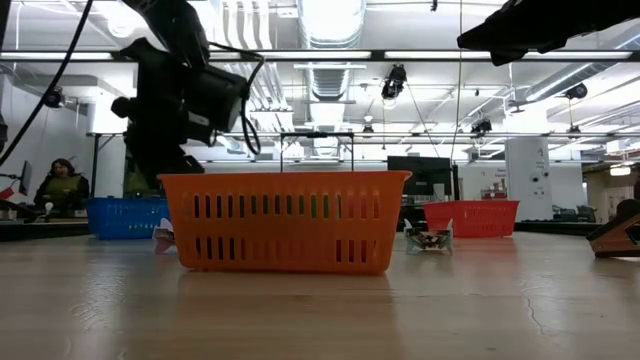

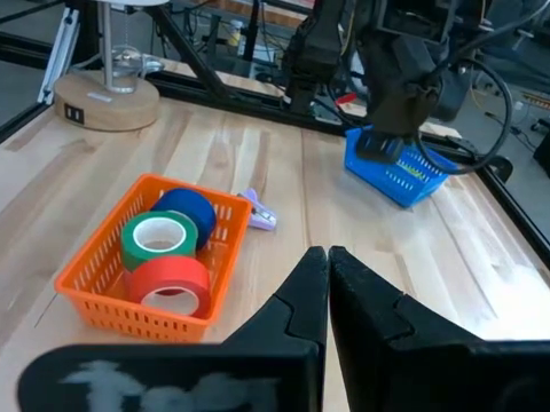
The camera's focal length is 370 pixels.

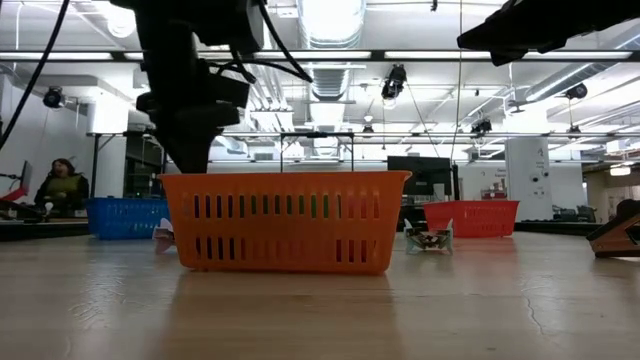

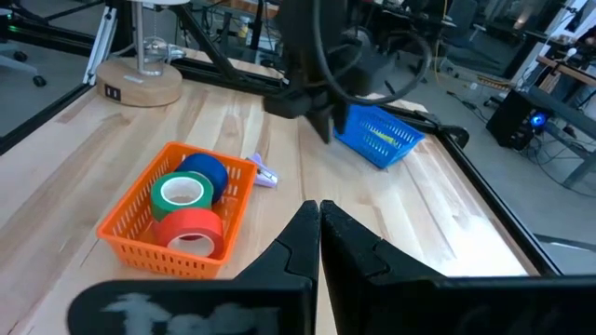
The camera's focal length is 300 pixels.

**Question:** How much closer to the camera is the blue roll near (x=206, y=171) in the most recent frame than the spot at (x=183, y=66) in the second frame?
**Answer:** 15.3in

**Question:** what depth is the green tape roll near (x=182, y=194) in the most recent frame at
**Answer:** 12.5in

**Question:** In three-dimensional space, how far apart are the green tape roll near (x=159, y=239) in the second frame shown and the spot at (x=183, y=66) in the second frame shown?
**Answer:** 20.0in

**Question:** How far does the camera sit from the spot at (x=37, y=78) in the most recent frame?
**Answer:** 73.6in

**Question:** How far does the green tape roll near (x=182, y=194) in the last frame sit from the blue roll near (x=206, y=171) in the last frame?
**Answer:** 1.5in

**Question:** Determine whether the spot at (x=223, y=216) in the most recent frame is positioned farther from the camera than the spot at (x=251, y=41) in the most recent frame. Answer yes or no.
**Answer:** no

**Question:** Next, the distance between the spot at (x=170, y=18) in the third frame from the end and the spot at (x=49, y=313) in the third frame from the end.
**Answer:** 17.8in

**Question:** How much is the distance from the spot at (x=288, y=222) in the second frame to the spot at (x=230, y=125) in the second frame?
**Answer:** 9.6in

